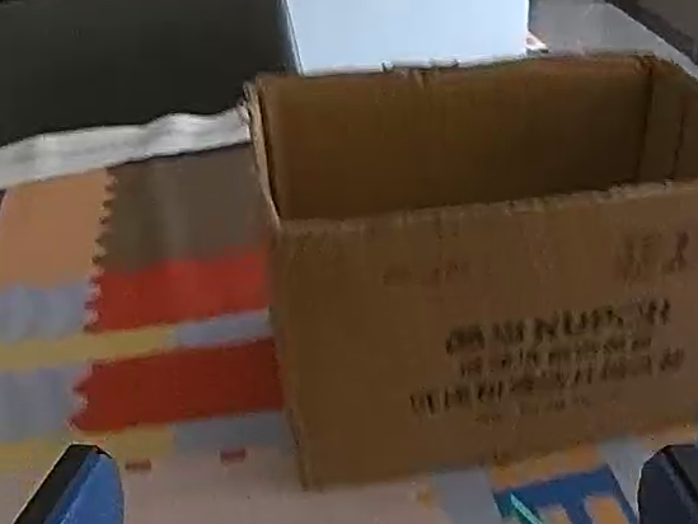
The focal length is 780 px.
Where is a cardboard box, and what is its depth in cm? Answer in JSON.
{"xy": [519, 257], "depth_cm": 29.5}
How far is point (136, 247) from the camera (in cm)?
54.4
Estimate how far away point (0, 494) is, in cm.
35.5
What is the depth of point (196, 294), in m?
0.50
